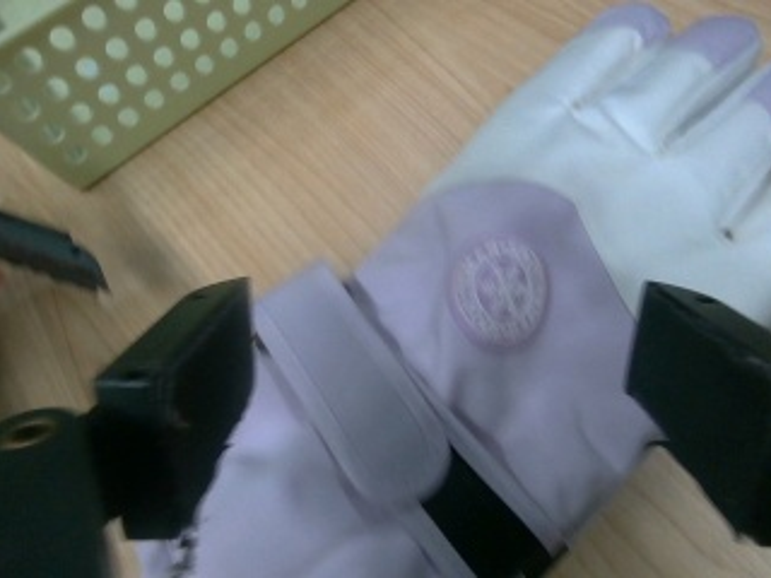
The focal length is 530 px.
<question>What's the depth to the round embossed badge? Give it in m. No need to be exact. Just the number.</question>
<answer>0.14</answer>
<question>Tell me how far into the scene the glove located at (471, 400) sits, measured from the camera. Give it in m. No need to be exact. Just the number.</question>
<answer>0.14</answer>
